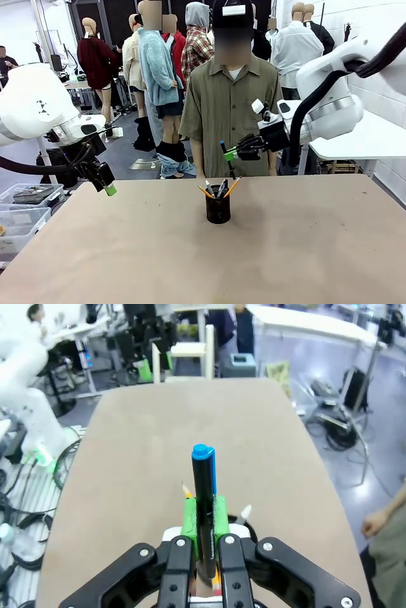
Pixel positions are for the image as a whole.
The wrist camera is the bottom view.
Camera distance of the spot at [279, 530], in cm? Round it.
Relative to the camera, the spot at [279, 530] sits at a depth of 38 centimeters.
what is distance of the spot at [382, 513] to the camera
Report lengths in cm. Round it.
From the viewpoint of this photo, the spot at [382, 513] is 49 centimeters away.
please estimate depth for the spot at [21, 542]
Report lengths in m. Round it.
The spot at [21, 542] appears at a camera distance of 0.41 meters.
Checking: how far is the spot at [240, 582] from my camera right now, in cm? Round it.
Seen from the camera, the spot at [240, 582] lies at a depth of 7 centimeters.
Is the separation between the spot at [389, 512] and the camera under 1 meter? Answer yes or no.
yes
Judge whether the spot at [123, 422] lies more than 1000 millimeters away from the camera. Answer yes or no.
no
